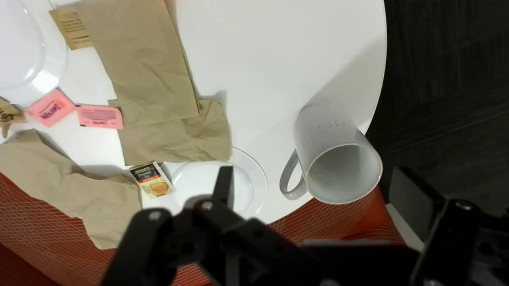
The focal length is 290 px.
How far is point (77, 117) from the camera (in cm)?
41.1
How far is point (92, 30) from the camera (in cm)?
34.6
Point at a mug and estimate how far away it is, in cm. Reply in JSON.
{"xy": [336, 155], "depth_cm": 40.2}
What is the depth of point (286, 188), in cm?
38.2
